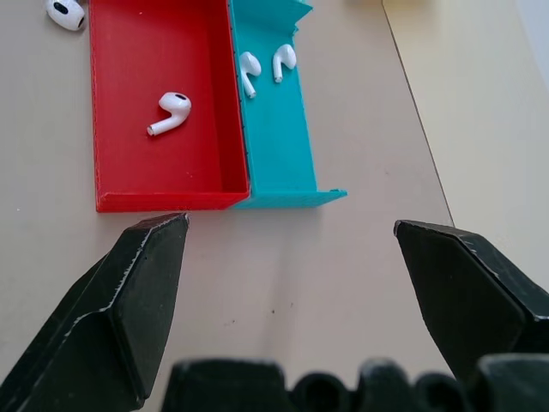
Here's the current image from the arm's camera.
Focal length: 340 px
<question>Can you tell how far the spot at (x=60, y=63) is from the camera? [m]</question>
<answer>0.182</answer>
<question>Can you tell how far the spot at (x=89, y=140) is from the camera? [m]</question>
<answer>0.179</answer>
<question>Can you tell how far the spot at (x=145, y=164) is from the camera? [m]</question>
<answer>0.187</answer>
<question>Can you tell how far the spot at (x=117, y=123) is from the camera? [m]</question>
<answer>0.185</answer>
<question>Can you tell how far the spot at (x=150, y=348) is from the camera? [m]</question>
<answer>0.071</answer>
